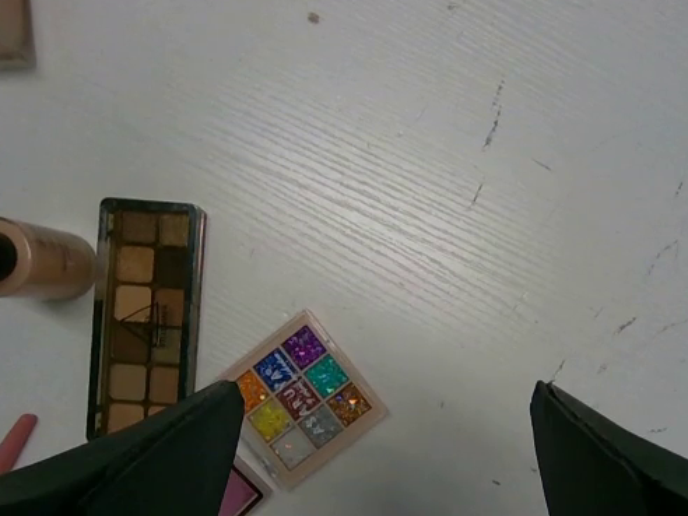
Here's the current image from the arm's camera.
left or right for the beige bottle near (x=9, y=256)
Left
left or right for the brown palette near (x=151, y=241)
Left
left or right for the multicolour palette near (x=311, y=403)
Left
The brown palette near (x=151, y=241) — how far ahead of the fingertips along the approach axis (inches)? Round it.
5 in
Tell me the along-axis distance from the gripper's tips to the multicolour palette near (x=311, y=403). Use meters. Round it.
0.07 m
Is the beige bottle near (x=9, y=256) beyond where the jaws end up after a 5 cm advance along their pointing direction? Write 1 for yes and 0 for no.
1
